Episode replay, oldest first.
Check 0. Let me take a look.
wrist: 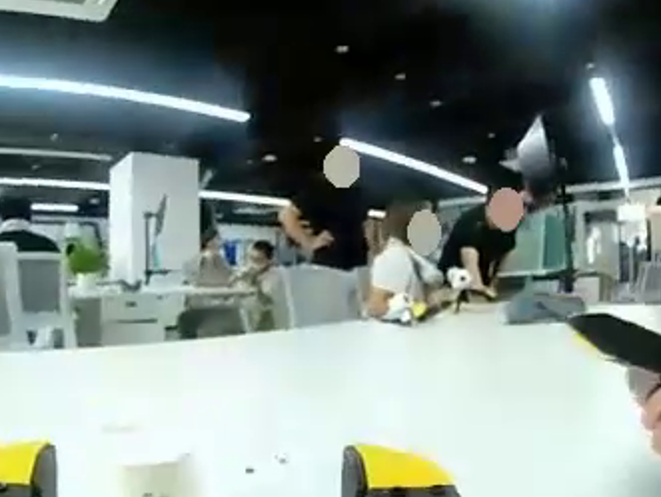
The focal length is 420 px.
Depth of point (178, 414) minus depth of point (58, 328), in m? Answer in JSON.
{"answer_m": -1.30}
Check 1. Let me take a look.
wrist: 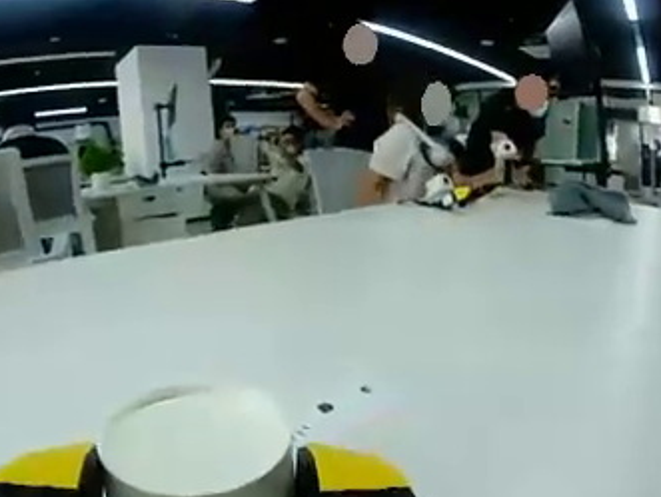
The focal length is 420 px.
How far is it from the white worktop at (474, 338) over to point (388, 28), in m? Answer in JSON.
{"answer_m": 5.09}
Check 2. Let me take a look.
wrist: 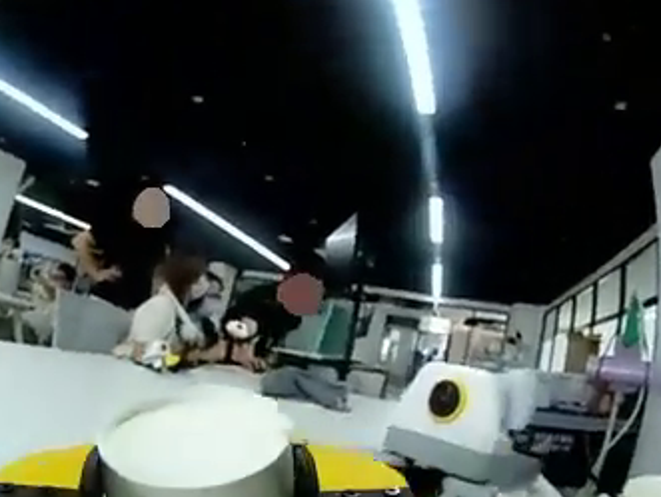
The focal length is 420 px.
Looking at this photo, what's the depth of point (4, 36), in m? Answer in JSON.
{"answer_m": 2.19}
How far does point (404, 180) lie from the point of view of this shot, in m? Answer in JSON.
{"answer_m": 4.09}
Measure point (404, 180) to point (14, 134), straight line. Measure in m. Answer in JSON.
{"answer_m": 4.39}
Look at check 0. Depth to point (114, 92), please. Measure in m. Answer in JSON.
{"answer_m": 3.30}
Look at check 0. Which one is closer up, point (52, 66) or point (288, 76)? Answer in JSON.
{"answer": "point (52, 66)"}
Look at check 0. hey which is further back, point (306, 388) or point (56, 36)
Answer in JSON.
{"answer": "point (56, 36)"}
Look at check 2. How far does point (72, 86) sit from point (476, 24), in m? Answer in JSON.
{"answer_m": 3.15}
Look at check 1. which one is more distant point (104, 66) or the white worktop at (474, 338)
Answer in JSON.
{"answer": "point (104, 66)"}
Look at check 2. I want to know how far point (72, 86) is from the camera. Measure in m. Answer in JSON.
{"answer_m": 2.94}
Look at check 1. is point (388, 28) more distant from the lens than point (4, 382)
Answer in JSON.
{"answer": true}
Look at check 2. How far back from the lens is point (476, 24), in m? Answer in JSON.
{"answer_m": 2.12}
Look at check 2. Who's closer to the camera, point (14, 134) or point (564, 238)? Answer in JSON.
{"answer": "point (14, 134)"}
